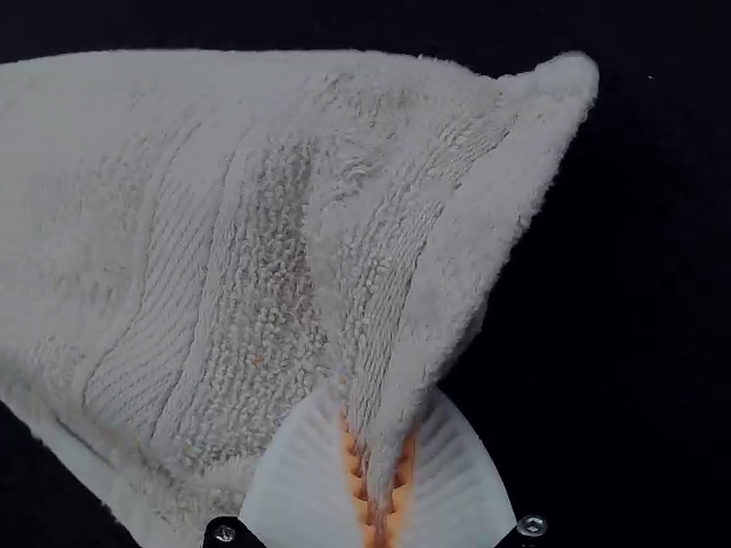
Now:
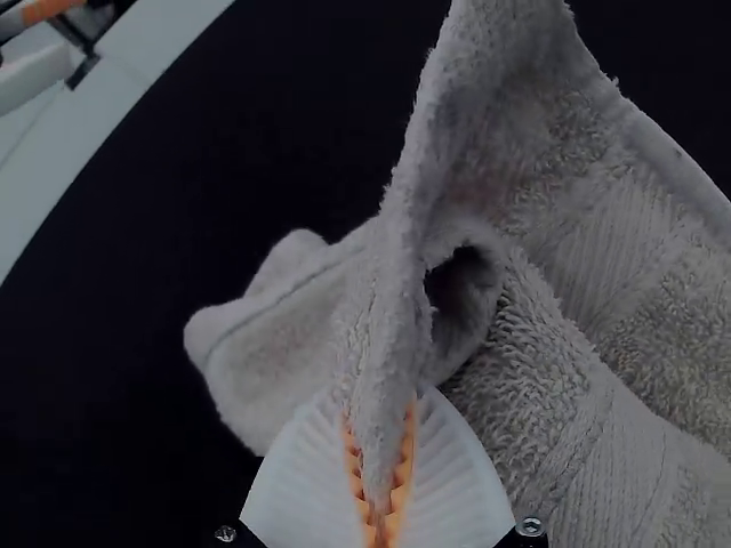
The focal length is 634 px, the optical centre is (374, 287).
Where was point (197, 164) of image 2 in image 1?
out of view
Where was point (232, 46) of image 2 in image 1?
out of view
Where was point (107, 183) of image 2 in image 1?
out of view
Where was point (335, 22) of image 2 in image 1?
out of view
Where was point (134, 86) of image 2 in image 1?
out of view
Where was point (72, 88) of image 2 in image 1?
out of view
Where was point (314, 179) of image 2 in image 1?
out of view
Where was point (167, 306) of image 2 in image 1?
out of view
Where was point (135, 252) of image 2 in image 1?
out of view
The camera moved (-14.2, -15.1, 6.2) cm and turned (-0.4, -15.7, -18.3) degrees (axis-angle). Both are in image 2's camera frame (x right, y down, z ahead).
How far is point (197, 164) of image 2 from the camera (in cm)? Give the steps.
Match in image 1: out of view, so can't triangulate
Depth ≈ 33.7 cm
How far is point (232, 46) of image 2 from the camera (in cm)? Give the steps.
Match in image 1: out of view, so can't triangulate
Depth ≈ 37.9 cm
